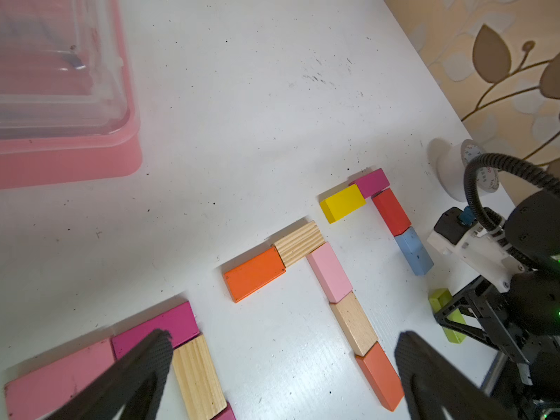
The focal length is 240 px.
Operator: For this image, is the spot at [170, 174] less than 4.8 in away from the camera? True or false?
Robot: False
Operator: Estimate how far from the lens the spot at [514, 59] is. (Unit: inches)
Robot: 17.8 in
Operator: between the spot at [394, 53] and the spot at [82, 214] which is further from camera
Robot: The spot at [394, 53]
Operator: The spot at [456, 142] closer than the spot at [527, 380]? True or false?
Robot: False
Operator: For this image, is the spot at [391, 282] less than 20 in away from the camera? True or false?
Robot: True
